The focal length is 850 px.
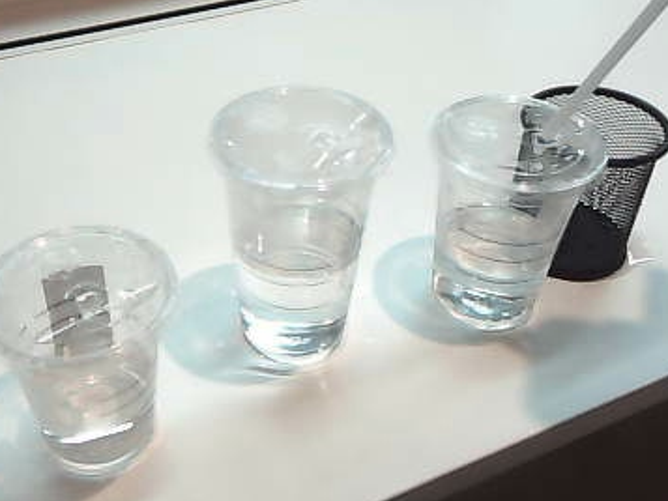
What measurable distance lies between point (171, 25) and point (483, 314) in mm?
479

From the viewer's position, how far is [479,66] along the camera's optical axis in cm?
80.3

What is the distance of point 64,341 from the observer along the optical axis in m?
0.387

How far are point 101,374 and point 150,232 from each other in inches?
8.69

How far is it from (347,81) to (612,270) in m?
0.299

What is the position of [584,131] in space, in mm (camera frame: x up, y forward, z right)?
(66, 485, 138)

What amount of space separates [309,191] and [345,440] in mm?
148

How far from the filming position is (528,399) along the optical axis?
0.508 meters

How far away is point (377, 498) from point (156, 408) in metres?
0.127

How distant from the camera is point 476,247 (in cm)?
49.4

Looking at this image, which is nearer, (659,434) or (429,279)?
(429,279)

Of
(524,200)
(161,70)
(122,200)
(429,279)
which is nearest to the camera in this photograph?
(524,200)

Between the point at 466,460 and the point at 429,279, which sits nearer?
the point at 466,460

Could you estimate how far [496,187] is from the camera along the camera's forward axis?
1.505 ft

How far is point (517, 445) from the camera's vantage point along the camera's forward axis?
0.487m

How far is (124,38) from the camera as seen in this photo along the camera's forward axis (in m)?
0.812

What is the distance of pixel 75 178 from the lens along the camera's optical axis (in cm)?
64.0

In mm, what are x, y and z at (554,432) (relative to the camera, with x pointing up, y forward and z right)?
(-103, 500, 124)

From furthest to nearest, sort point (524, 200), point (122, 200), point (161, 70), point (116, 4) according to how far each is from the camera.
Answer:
point (116, 4)
point (161, 70)
point (122, 200)
point (524, 200)

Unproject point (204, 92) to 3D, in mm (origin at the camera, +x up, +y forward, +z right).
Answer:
(141, 743, -115)

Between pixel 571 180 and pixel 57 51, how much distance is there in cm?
53.1

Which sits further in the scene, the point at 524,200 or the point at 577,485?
the point at 577,485

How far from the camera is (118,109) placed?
71.5cm
